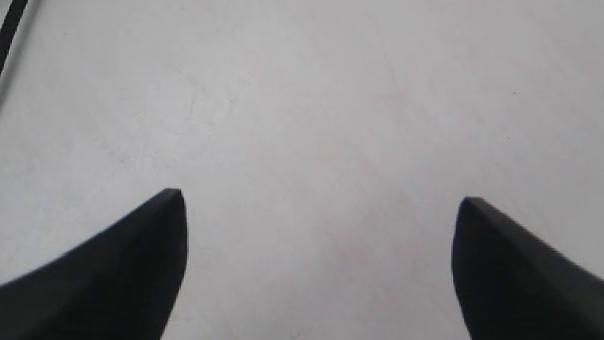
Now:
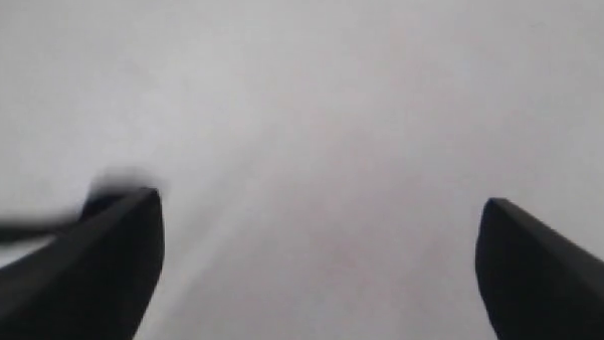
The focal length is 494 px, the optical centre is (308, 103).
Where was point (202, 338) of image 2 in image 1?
[217, 297]
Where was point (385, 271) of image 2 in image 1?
[367, 274]
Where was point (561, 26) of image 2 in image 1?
[549, 101]
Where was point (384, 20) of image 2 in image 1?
[400, 74]
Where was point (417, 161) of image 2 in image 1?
[408, 191]
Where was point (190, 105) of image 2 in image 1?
[237, 117]
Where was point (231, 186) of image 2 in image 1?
[258, 185]
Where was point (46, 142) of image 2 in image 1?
[128, 127]
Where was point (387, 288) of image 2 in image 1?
[367, 288]
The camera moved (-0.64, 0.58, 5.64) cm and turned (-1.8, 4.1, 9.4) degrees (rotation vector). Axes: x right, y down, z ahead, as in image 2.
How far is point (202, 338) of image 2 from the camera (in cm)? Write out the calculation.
In image 1: (217, 297)
Lens distortion: small
Without the rotation = (217, 297) rotated by (1.8, -4.1, -9.4) degrees = (213, 297)
Disparity in y = 297 - 338 = -41 px
Pixels from centre = 297 - 103 = 194 px
Depth = (focal length * move down - pixels from centre * move ahead) / disparity = (494 * 0.58 - 194 * 5.64) / (-41) = (286.52 - 1094.16) / (-41) = -807.64 / (-41) = 19.7 cm
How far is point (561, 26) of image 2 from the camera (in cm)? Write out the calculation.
In image 1: (549, 101)
Lens distortion: small
Without the rotation = (549, 101) rotated by (1.8, -4.1, -9.4) degrees = (503, 50)
Disparity in x = 503 - 561 = -58 px
Pixels from centre = 503 - 308 = 195 px
Depth = (focal length * move right - pixels from centre * move ahead) / disparity = (494 * (-0.64) - 195 * 5.64) / (-58) = (-316.16 - 1099.8) / (-58) = -1415.96 / (-58) = 24.4 cm
